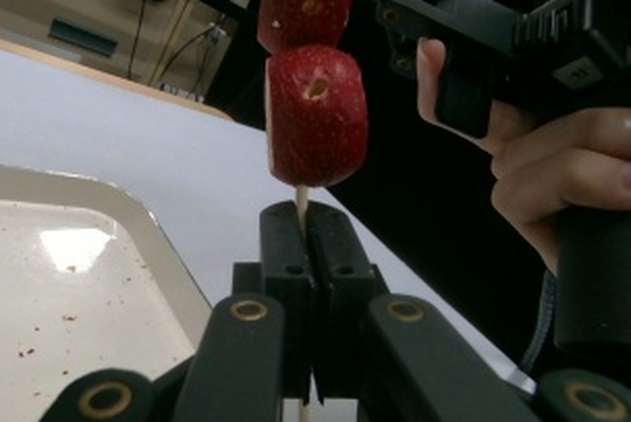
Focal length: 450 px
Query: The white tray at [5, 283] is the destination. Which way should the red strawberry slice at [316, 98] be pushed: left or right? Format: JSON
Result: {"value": "left"}
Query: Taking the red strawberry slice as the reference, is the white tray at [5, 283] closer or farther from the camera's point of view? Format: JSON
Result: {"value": "farther"}
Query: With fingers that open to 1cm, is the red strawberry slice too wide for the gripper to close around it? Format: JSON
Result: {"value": true}
